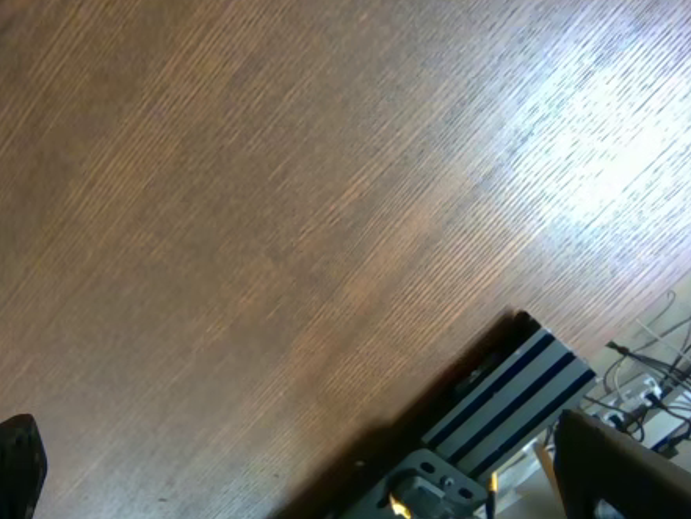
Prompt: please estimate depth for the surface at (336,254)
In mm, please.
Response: Approximately 294 millimeters

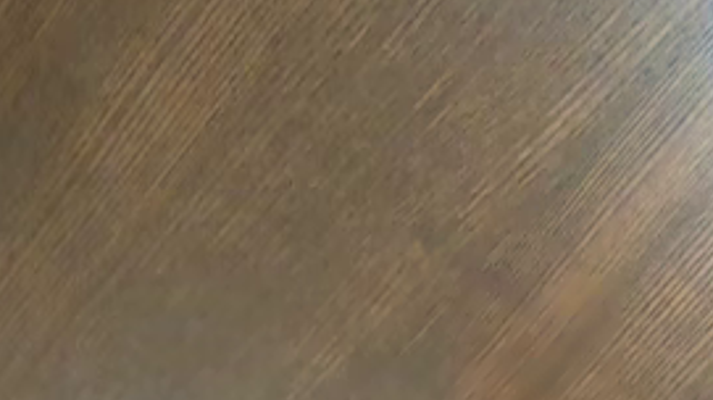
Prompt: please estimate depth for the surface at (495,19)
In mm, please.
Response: Approximately 267 millimeters

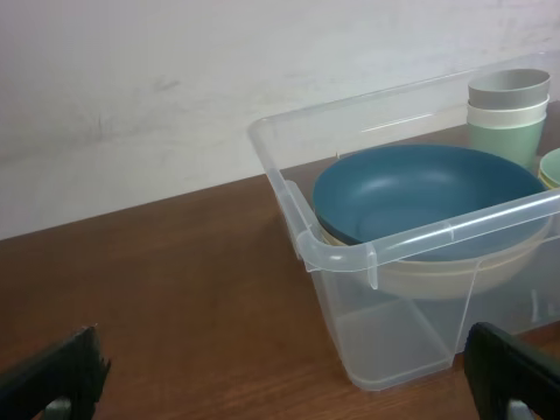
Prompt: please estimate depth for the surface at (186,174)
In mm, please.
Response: Approximately 612 millimeters

